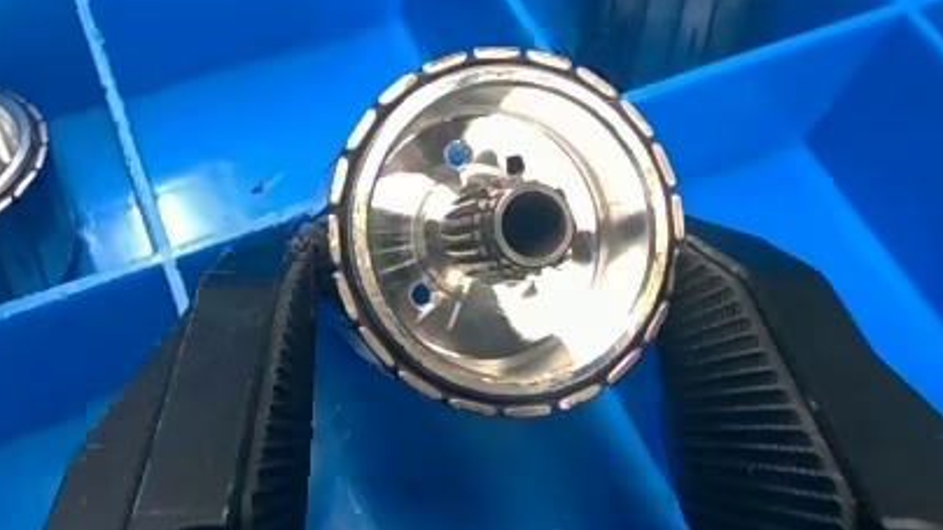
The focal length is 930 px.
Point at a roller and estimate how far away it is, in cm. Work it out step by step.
Pixel: (503, 232)
Edges: (465, 408), (539, 51)
Size in pixels = √((539 − 465)² + (408 − 51)²) = 365 px
Actual size ≈ 3.7 cm
Distance from the camera = focal length × actual size / size in pixels = 930 × 3.7 / 365 = 9.4 cm
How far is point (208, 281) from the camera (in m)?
0.082
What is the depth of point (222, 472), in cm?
6.2
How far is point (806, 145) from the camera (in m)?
0.159
